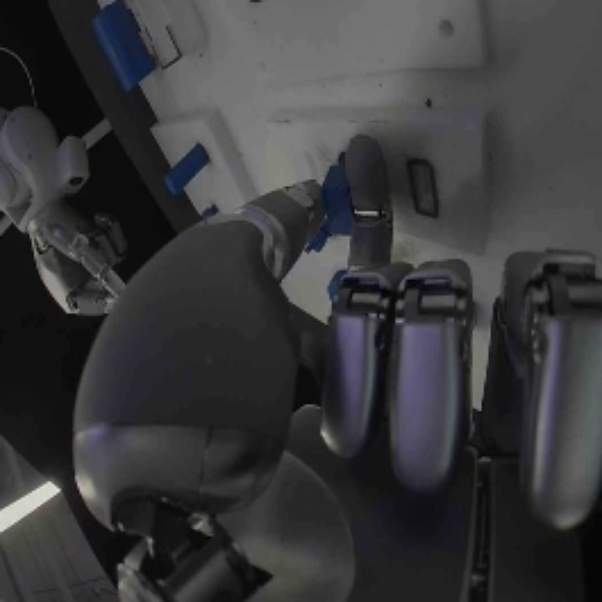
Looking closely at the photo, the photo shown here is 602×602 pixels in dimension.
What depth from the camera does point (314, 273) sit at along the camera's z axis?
0.289 meters

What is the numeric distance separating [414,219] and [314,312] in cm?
23.5

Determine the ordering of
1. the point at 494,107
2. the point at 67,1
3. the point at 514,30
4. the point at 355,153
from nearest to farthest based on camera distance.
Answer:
1. the point at 514,30
2. the point at 494,107
3. the point at 355,153
4. the point at 67,1

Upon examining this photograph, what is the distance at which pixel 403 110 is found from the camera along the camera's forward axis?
105 mm

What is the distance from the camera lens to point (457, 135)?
89 millimetres

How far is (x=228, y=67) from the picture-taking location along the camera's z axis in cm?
16.5

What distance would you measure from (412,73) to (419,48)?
17 mm

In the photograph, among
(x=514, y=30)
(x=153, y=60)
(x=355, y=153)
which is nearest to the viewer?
(x=514, y=30)

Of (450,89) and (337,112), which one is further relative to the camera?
(337,112)

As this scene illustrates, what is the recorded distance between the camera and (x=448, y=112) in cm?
9.2

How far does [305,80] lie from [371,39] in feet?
0.136

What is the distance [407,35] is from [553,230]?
3.15 inches

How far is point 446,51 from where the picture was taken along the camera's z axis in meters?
0.073

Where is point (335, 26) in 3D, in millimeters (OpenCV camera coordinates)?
(12, -78, 92)

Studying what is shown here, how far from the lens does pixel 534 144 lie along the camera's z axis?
0.078 meters

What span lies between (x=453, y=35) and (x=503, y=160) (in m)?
0.043

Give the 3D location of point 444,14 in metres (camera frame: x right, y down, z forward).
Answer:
(0.041, -0.063, 0.065)

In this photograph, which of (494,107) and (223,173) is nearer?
(494,107)

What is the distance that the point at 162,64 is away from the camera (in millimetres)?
174

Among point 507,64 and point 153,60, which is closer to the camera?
point 507,64

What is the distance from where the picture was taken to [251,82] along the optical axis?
162 mm

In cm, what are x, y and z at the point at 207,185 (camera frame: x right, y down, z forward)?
(-9.3, -8.9, 28.9)
